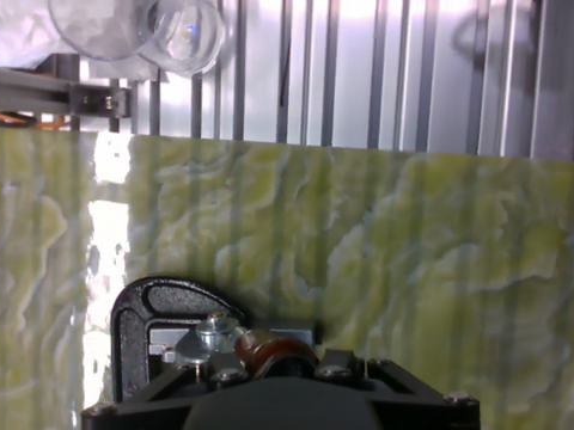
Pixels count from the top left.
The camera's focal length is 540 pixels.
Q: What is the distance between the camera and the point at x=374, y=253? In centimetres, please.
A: About 46.8 centimeters from the camera.
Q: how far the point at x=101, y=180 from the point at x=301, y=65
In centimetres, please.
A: ~21.9 centimeters
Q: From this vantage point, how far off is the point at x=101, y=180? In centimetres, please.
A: Looks like 51.5 centimeters.
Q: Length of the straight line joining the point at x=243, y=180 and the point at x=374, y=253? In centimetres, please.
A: Straight line: 13.4 centimeters.
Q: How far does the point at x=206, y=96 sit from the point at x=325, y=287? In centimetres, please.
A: ~20.2 centimeters
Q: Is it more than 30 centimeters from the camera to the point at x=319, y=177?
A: yep
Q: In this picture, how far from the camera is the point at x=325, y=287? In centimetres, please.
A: Approximately 48.1 centimeters.
